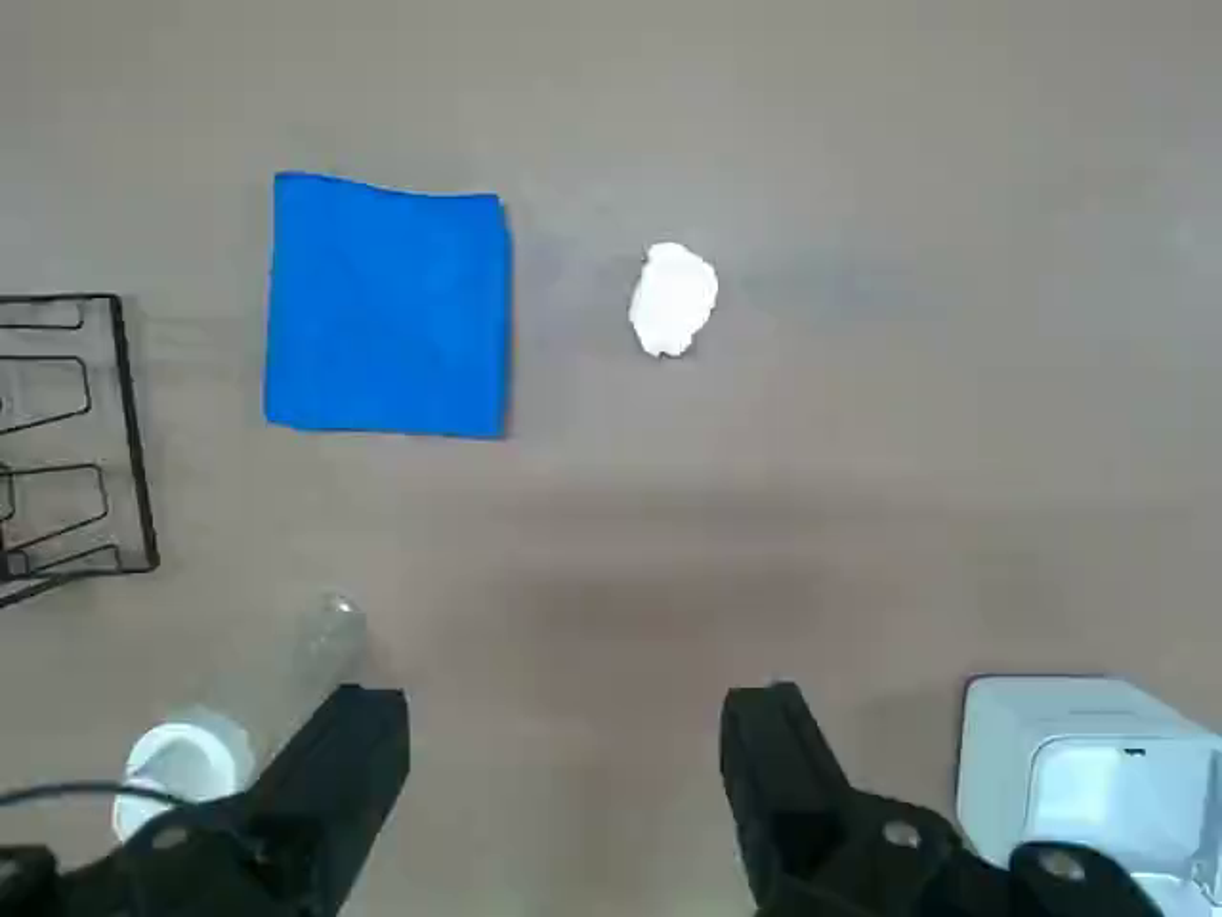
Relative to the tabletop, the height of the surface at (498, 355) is 31 mm.
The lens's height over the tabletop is 597 mm.
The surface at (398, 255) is 27 mm above the tabletop.
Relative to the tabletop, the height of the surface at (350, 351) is 31 mm.
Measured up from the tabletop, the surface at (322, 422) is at 28 mm.
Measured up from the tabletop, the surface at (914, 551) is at 0 mm.
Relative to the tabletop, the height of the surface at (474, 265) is 25 mm.
